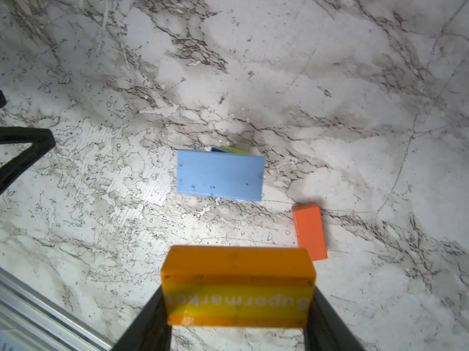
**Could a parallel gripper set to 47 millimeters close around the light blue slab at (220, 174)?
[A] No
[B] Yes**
[B] Yes

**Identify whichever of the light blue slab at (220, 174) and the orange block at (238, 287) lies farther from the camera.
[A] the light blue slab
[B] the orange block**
[A] the light blue slab

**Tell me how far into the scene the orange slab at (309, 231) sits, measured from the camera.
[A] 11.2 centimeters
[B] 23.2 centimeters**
[B] 23.2 centimeters

